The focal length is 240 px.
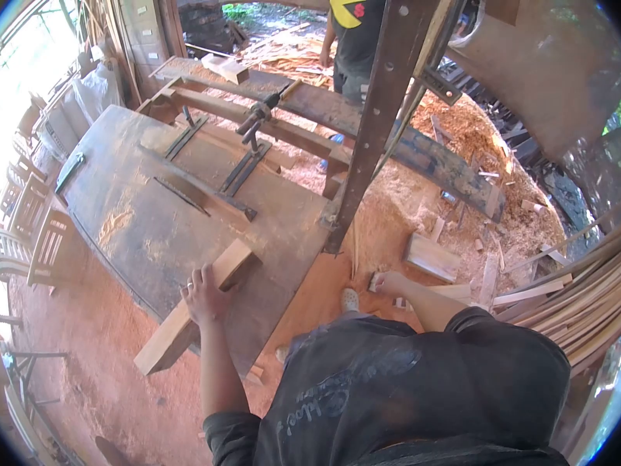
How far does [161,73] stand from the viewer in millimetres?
1220

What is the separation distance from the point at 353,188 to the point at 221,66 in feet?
3.720

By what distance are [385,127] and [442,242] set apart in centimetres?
159.8

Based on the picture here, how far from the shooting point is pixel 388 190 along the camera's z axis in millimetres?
1551

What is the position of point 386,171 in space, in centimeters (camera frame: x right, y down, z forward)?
(54.7, -44.0, 160.8)

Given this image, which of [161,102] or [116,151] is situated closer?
[116,151]

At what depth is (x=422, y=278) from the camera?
62.27 inches

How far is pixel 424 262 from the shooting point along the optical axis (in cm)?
143.9

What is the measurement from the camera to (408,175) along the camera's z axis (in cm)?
162.7

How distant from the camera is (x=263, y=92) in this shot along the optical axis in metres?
1.066

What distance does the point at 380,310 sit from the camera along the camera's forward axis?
1.431m

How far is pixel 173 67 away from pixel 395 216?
76.50 inches

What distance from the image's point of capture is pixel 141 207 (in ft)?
2.403

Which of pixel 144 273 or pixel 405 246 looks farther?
pixel 405 246

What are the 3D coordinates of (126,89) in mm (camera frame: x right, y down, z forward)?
(-1904, -1455, 1547)

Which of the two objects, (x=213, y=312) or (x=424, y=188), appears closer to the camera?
(x=213, y=312)

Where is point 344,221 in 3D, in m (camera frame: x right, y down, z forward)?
(0.093, -0.032, 0.662)

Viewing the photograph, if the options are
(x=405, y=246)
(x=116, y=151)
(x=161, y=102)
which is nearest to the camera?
(x=116, y=151)

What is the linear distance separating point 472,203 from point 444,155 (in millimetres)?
258

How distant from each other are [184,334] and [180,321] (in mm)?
57

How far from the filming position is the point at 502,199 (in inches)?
34.62

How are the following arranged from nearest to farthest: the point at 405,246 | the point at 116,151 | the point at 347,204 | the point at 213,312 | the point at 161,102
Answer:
1. the point at 213,312
2. the point at 347,204
3. the point at 116,151
4. the point at 161,102
5. the point at 405,246

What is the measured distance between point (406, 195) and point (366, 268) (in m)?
0.620
